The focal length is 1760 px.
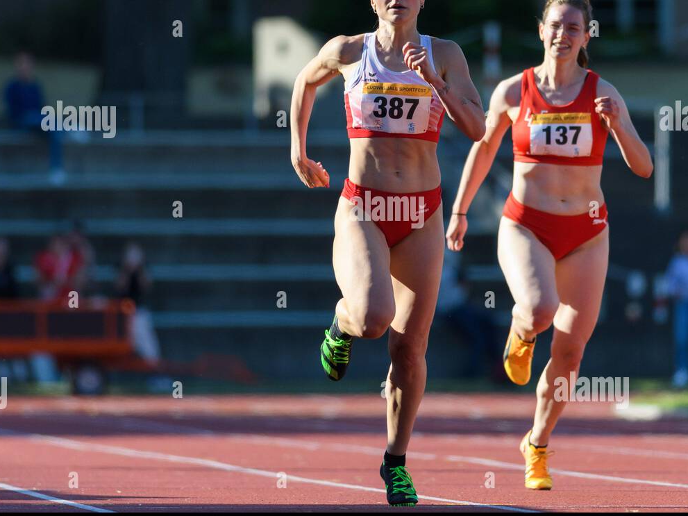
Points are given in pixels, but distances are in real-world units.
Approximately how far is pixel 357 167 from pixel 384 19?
72 cm

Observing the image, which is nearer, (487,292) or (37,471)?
(37,471)

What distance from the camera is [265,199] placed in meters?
24.1

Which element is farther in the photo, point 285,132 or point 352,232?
point 285,132

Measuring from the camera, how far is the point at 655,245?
76.3 ft

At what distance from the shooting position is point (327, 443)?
13794mm

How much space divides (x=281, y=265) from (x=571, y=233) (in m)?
14.3

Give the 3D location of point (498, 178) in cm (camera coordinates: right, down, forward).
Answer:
(208, -106, 2359)

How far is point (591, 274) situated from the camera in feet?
30.7

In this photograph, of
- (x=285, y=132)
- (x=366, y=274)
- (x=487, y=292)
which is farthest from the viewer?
(x=285, y=132)

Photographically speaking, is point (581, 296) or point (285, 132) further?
point (285, 132)

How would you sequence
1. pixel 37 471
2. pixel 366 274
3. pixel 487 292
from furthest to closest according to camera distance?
pixel 487 292, pixel 37 471, pixel 366 274

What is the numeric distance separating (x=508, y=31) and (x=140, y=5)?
20.6 feet

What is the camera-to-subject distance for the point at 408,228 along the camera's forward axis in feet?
27.7

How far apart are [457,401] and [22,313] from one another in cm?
505

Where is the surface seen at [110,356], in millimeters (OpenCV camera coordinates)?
(-2681, 1130, 20285)

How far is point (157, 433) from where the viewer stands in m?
14.8

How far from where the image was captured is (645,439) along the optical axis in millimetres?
14294

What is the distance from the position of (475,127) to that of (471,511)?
1802 millimetres

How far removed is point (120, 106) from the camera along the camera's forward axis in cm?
2906

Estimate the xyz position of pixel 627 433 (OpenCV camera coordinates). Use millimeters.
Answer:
(2432, 1499, 15053)

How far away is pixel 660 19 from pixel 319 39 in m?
9.80

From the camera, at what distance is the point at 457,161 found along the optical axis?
24411 mm
